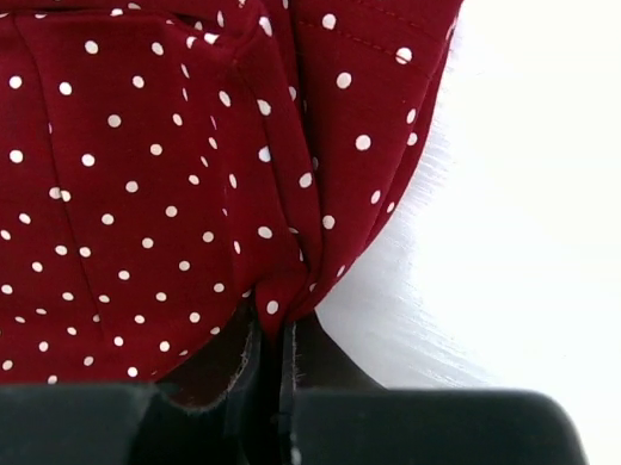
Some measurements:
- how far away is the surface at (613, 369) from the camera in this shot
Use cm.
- 14.3 centimetres, roughly.
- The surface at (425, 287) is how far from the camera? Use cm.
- I'd say 14.3 centimetres.
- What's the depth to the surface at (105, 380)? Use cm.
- I'd estimate 15.9 centimetres.
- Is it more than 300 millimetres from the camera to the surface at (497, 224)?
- No.
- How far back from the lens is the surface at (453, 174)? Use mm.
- Its depth is about 131 millimetres.
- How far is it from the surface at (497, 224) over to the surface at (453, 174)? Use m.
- About 0.019 metres apart.
